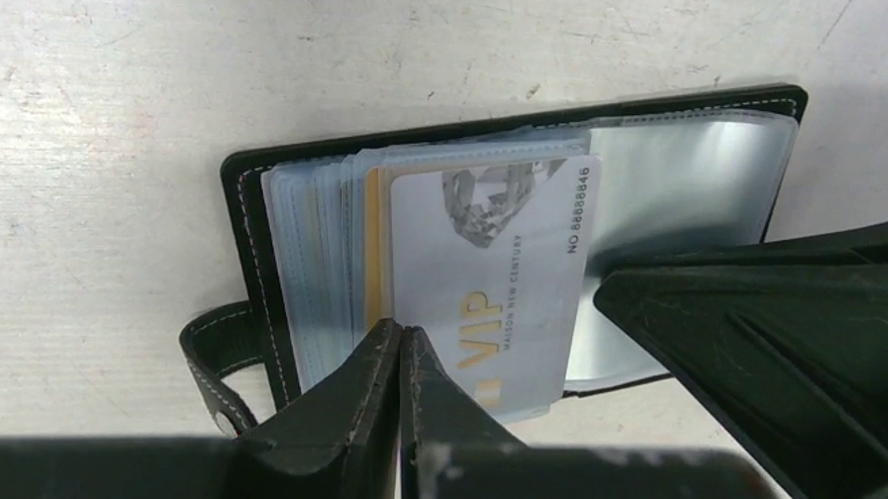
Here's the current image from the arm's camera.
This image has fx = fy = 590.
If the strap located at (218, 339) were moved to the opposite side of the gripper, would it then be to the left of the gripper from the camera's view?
No
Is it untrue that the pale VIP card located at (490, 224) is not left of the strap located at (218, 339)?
No
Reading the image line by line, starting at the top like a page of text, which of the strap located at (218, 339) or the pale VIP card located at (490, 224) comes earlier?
The pale VIP card
